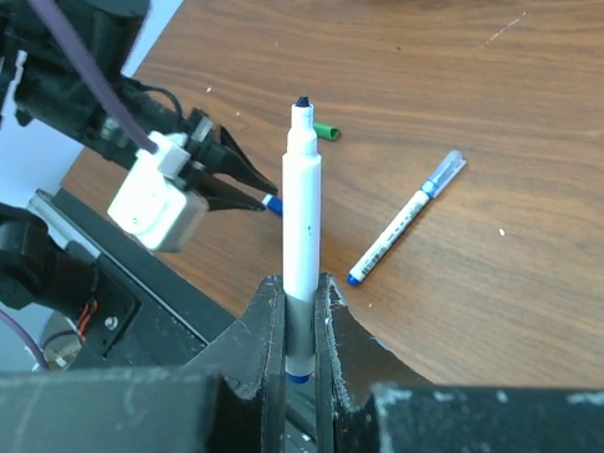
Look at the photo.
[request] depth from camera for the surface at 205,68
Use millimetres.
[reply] 671mm
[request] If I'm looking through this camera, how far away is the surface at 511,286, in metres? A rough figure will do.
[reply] 0.33m
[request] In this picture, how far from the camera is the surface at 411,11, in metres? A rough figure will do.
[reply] 0.49m
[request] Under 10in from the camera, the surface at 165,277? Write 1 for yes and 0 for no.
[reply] 0
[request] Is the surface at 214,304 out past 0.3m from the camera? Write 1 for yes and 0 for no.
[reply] 1
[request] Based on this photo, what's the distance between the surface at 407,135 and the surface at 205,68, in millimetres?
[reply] 356mm
